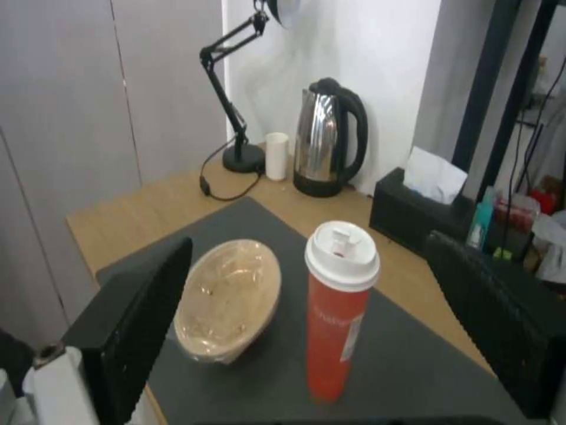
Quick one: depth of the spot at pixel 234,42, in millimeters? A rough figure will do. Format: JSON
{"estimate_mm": 1119}
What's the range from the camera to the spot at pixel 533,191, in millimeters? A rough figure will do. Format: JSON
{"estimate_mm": 1992}
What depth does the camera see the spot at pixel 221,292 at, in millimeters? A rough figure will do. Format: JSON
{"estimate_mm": 508}
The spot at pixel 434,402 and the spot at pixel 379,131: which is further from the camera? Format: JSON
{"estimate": "spot at pixel 379,131"}
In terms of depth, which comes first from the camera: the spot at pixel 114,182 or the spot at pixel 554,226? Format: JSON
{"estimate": "spot at pixel 114,182"}
